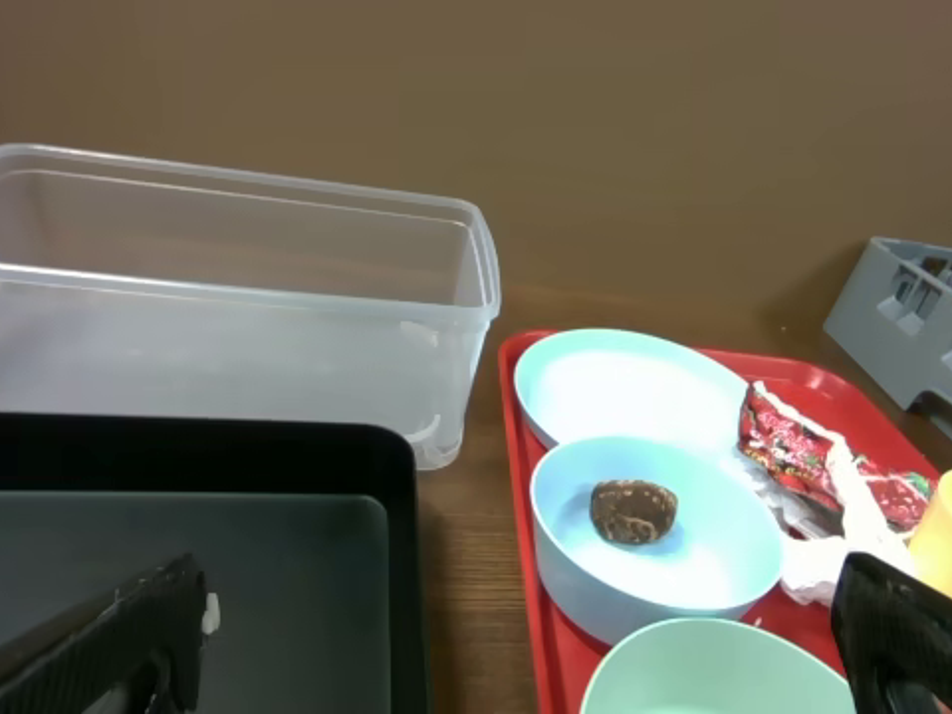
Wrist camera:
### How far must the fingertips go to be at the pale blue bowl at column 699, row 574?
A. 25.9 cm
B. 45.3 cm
A. 25.9 cm

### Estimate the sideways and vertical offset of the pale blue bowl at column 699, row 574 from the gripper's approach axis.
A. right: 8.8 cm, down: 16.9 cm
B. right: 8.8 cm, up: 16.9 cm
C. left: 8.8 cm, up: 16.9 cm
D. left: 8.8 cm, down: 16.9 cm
A. right: 8.8 cm, down: 16.9 cm

